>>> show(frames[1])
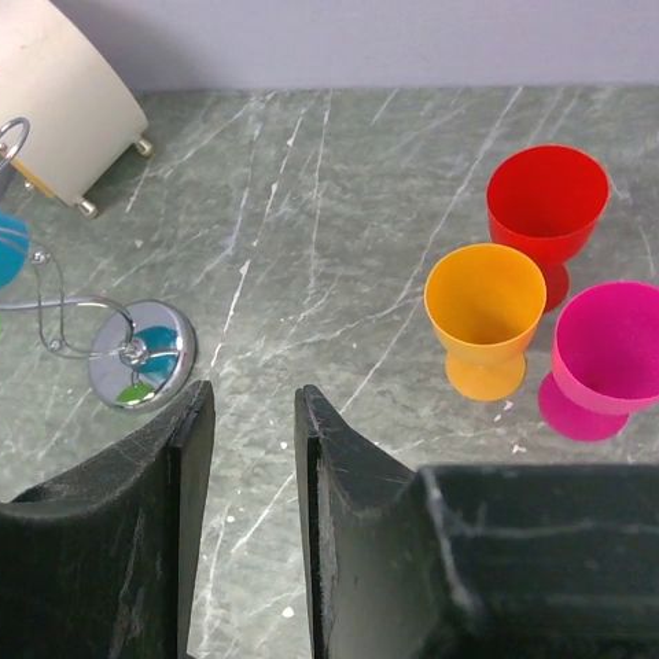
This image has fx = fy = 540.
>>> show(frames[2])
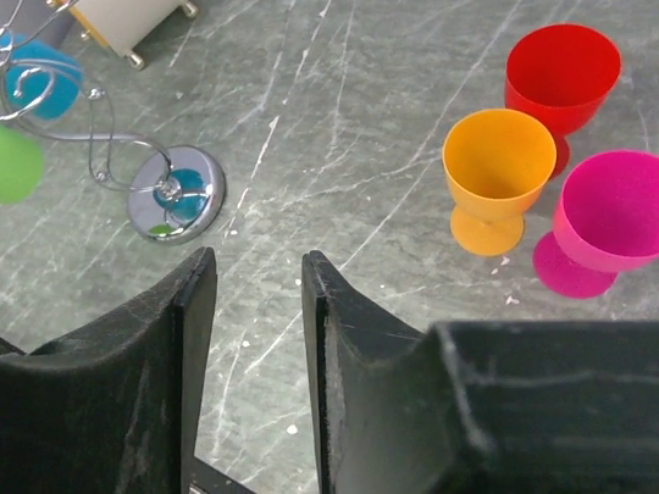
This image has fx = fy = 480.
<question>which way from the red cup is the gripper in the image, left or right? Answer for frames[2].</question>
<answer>left</answer>
